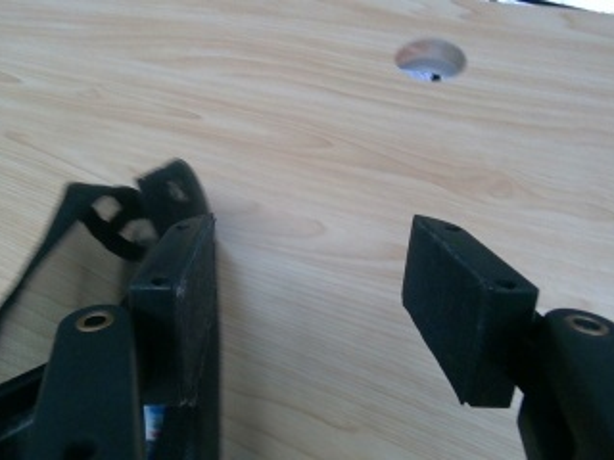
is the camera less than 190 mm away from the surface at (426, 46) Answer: nope
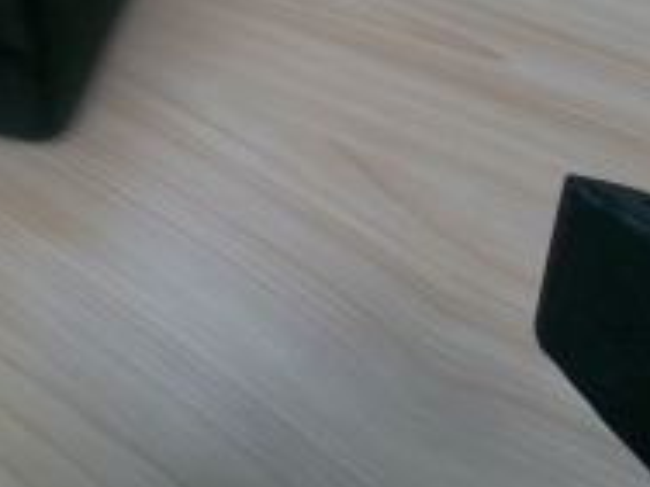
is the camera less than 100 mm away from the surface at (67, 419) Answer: nope
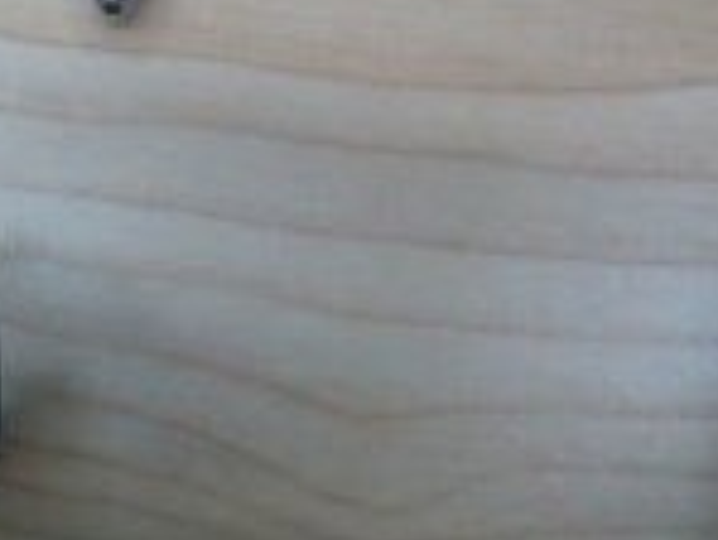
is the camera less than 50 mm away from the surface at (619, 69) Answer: nope
